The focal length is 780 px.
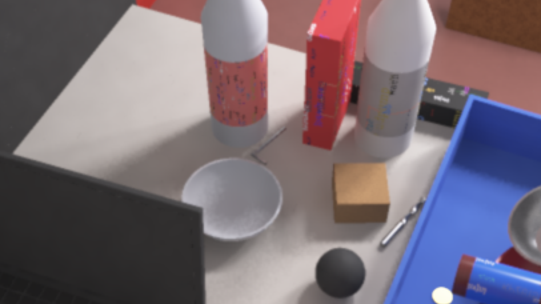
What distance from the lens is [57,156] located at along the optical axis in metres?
1.01

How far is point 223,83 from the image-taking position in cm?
93.5

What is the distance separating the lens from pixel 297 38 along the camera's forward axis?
8.055ft

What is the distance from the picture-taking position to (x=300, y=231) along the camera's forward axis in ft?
3.06

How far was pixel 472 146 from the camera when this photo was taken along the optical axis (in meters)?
1.01

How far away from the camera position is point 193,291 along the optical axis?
792 mm

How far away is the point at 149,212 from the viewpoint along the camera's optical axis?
733 mm

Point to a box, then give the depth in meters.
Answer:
(329, 66), 0.905 meters

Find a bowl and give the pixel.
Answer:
(235, 198)

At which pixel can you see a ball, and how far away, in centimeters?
(340, 272), 83.3 centimeters

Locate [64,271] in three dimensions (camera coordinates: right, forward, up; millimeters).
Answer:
(-228, 849, -132)

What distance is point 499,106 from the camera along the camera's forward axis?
961mm

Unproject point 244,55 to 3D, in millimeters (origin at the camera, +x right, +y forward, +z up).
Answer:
(-30, 900, 110)
